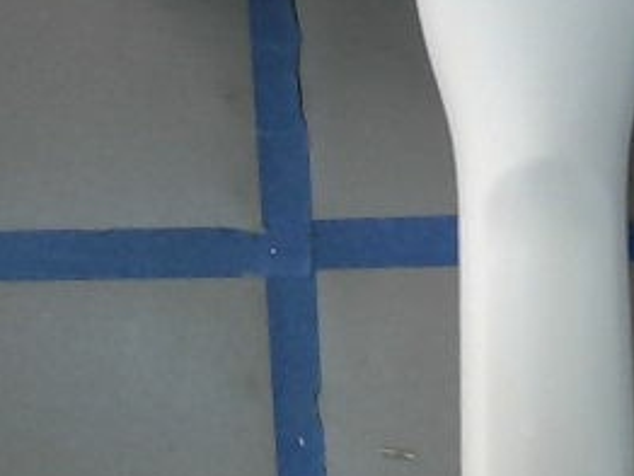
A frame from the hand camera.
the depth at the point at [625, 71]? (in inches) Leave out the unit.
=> 6.0
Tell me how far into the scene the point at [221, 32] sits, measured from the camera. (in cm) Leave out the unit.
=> 21.8
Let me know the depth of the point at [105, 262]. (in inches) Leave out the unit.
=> 9.0
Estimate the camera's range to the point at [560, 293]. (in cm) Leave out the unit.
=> 14.2
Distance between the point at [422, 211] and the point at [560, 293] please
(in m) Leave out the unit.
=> 0.075
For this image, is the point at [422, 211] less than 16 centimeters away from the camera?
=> No.
